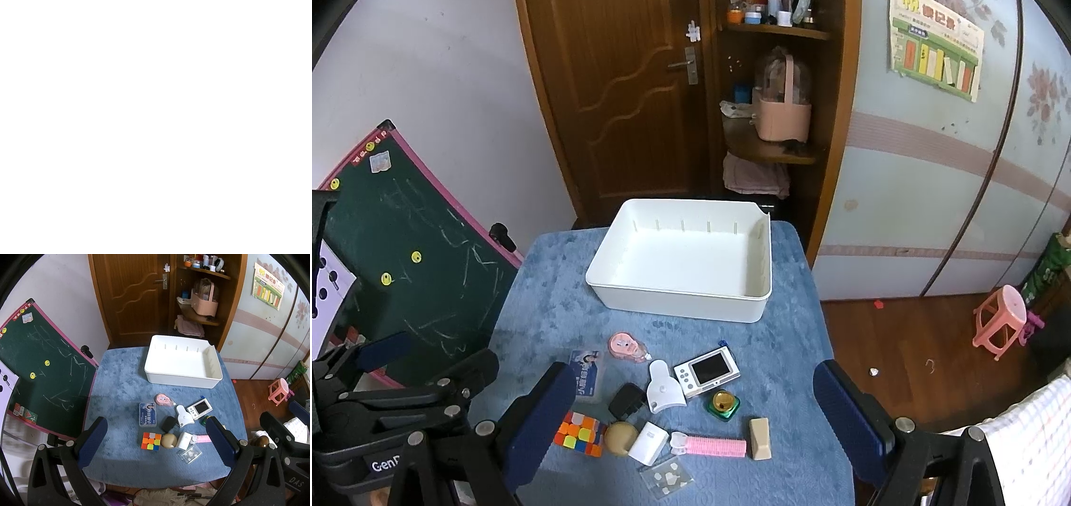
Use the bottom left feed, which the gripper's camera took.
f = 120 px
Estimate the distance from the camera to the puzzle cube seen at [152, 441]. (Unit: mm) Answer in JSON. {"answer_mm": 322}
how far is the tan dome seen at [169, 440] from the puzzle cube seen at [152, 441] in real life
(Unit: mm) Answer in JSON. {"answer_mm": 63}
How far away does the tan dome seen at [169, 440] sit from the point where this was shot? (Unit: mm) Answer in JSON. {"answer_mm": 350}
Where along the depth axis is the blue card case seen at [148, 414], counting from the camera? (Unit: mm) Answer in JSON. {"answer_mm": 388}
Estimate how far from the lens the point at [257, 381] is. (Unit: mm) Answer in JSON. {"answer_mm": 1247}
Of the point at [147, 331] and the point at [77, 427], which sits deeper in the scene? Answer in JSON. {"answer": "point at [147, 331]"}
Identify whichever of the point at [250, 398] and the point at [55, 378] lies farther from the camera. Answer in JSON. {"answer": "point at [250, 398]"}
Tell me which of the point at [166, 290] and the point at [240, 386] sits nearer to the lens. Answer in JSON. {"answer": "point at [166, 290]"}
